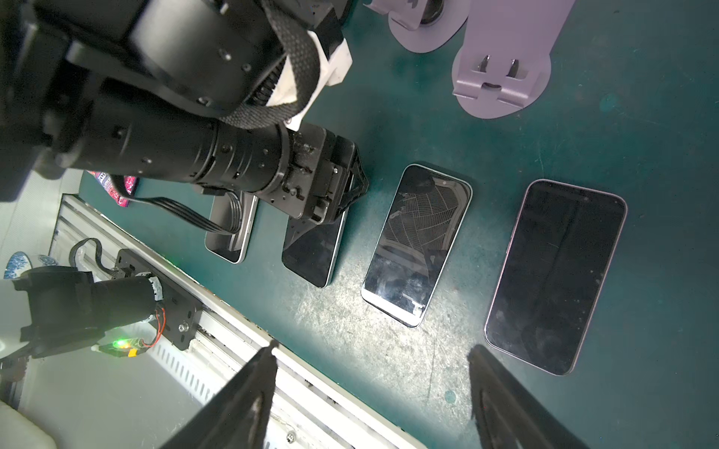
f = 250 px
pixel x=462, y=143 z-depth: 25.1 cm.
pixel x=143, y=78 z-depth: 9.1 cm.
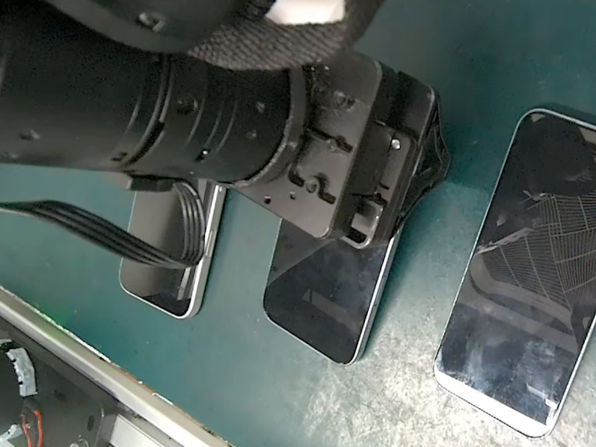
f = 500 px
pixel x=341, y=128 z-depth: 19.5 cm.
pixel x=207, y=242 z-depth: 36.7 cm.
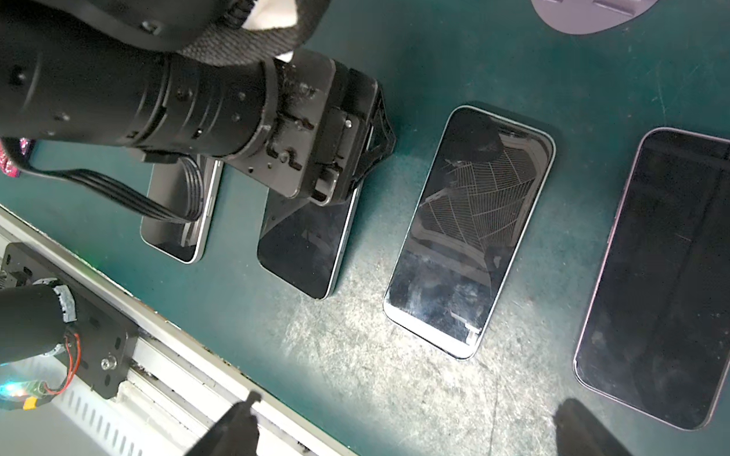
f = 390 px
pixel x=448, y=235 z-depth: 25.9 cm.
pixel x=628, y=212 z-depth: 20.9 cm.
